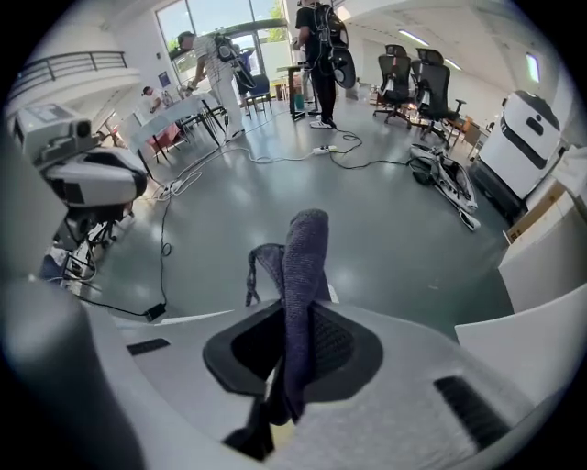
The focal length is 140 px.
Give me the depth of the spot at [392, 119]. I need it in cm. 164.3 cm.
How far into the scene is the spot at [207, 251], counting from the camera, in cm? 66.0 cm.
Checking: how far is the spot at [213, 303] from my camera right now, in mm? 509 mm.
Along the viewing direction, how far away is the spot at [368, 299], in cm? 45.5 cm.
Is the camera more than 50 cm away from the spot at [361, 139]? Yes.
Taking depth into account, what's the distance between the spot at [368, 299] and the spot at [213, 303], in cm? 64.5 cm.
